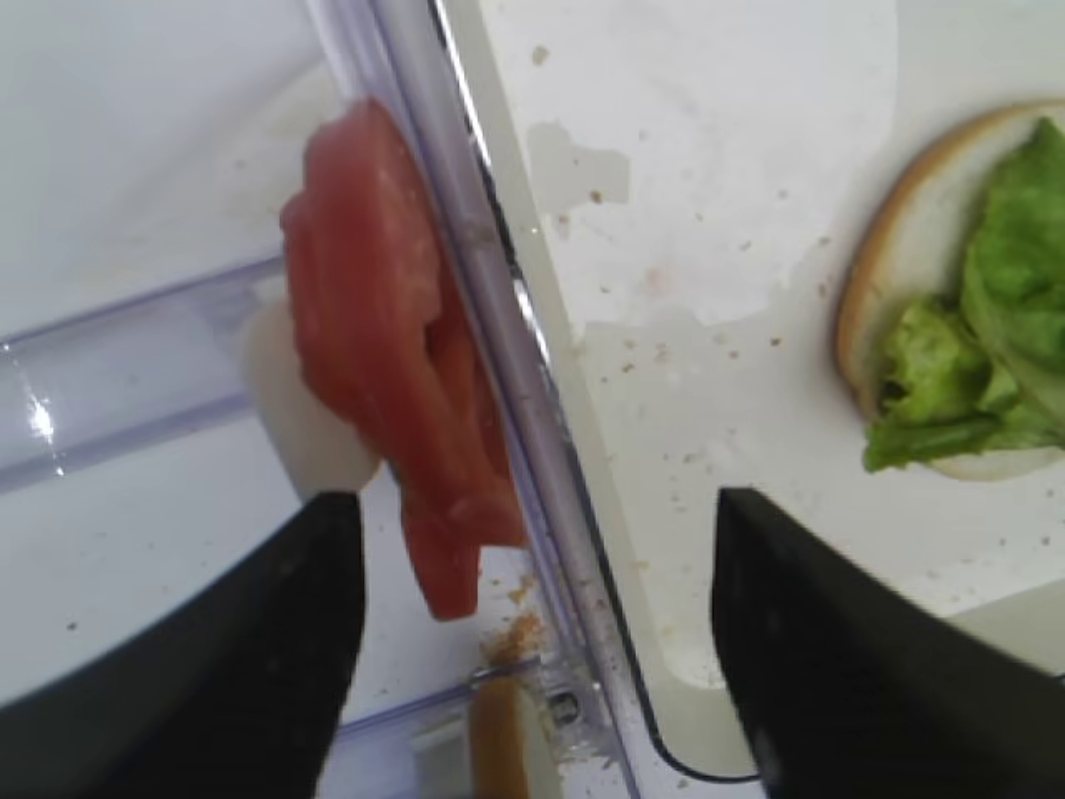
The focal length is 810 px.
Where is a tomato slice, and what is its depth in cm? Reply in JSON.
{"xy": [386, 348], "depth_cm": 13.0}
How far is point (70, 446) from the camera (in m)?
0.195
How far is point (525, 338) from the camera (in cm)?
19.8
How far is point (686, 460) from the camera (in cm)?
21.8
